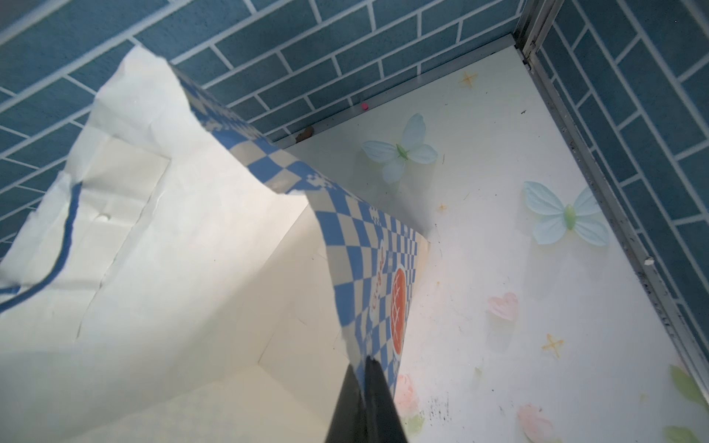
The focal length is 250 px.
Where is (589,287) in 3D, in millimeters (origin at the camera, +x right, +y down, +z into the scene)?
(294, 68, 315)

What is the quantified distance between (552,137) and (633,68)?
95 millimetres

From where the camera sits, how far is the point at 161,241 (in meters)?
0.174

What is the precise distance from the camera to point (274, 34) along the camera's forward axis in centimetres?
29.9

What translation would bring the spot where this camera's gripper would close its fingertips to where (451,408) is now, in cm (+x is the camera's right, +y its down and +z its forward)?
(12.1, 16.6, 22.8)

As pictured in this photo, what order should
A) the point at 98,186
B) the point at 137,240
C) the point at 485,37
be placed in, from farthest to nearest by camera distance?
the point at 485,37, the point at 137,240, the point at 98,186

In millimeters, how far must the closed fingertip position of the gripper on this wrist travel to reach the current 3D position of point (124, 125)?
147

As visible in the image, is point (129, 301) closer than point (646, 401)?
Yes

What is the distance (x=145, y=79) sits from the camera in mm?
106

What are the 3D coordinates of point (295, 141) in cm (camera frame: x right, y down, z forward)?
(-11.5, -15.2, 45.9)

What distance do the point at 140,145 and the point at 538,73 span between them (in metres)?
0.554

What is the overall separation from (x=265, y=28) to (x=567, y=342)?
51.0 centimetres

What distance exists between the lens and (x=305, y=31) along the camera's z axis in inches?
12.12

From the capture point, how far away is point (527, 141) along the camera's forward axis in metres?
0.362

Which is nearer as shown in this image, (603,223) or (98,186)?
(98,186)

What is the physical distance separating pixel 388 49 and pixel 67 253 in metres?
0.405

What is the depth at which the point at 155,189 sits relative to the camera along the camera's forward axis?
151 mm

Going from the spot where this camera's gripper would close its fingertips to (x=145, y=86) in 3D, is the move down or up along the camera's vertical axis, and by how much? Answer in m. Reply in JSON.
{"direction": "up", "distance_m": 0.109}

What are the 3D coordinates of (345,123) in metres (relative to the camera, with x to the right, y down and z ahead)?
(-0.021, -0.172, 0.433)

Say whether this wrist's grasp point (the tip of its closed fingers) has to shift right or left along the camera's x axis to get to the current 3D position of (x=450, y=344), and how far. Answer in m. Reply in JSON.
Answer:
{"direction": "right", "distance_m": 0.125}

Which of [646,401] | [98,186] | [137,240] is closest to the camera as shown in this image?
[98,186]

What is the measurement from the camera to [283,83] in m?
0.365

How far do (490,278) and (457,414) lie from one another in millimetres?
170

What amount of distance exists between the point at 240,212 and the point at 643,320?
1.539ft

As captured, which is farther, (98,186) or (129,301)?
(129,301)

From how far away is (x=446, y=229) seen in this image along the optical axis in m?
0.364

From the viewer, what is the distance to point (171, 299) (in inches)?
8.04
